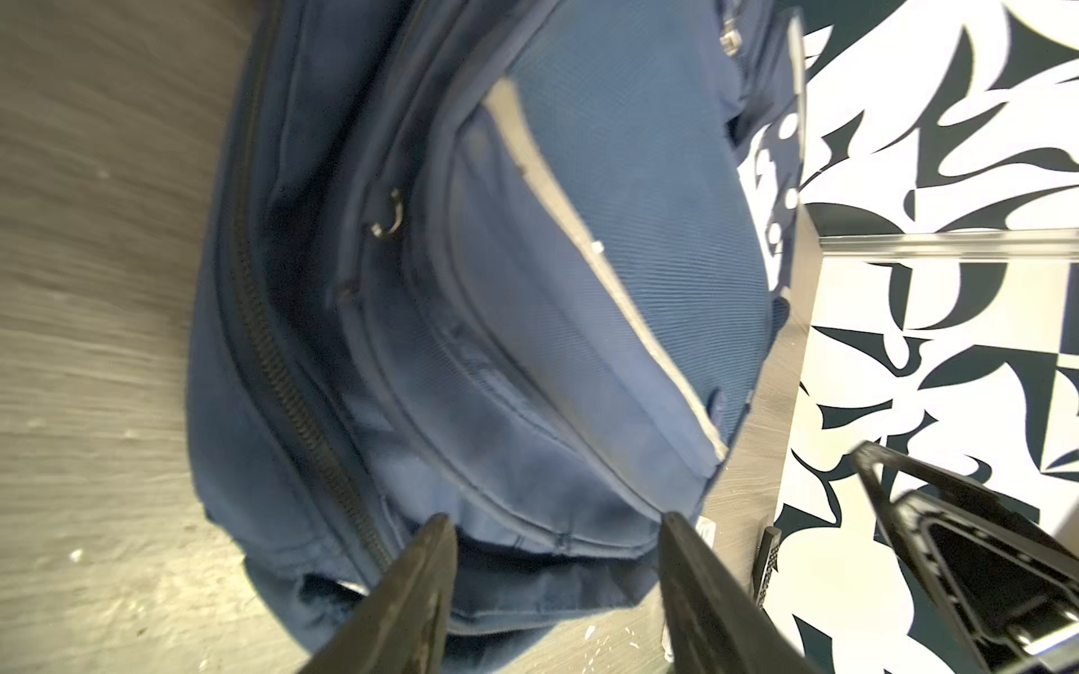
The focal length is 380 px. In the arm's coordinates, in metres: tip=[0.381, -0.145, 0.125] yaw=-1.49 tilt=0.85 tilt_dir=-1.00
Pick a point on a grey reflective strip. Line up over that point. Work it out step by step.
Grey reflective strip: at (503, 101)
Spot straight below the gripper: (474, 489)
Error right in the image ≈ 0.000 m
Error up in the image ≈ 0.104 m
Image right, in the arm's axes = (cos(yaw), sin(yaw)) = (cos(-1.49), sin(-1.49)) = (0.081, -0.997)
Image up, in the arm's axes = (-sin(yaw), cos(yaw)) = (0.997, 0.081)
Move = error right × image right + error up × image up = 0.000 × (0.081, -0.997) + 0.104 × (0.997, 0.081) = (0.104, 0.008) m
Goal = tip + move = (0.381, -0.145) + (0.104, 0.008) = (0.485, -0.137) m
Distance to move = √(0.104² + 0.008²) = 0.104 m
Already lined up (within 0.02 m)? 0.104 ≥ 0.02, so no
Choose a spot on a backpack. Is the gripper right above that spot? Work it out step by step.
Backpack: at (496, 270)
Spot straight below the gripper: (474, 489)
Error right in the image ≈ -0.002 m
Error up in the image ≈ 0.063 m
Image right, in the arm's axes = (cos(yaw), sin(yaw)) = (cos(-1.49), sin(-1.49)) = (0.081, -0.997)
Image up, in the arm's axes = (-sin(yaw), cos(yaw)) = (0.997, 0.081)
Move = error right × image right + error up × image up = -0.002 × (0.081, -0.997) + 0.063 × (0.997, 0.081) = (0.063, 0.007) m
Goal = tip + move = (0.381, -0.145) + (0.063, 0.007) = (0.444, -0.138) m
Distance to move = √(0.063² + 0.007²) = 0.063 m
Lined up (within 0.02 m)? 0.063 ≥ 0.02, so no
